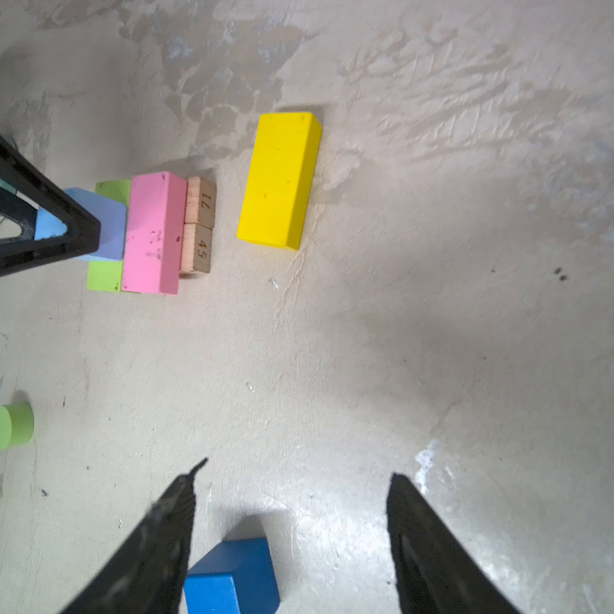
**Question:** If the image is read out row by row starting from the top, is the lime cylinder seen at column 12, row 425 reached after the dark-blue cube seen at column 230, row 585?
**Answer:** no

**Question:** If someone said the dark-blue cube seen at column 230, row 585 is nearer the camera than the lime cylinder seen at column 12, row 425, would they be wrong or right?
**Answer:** right

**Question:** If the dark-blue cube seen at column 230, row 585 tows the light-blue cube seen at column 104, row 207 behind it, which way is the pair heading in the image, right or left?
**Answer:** right

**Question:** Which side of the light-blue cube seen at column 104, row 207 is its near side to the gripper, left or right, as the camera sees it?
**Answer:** right

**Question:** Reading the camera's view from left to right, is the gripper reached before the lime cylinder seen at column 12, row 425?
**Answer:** no

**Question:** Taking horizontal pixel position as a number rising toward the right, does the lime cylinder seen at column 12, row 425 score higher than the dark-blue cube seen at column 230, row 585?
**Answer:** no

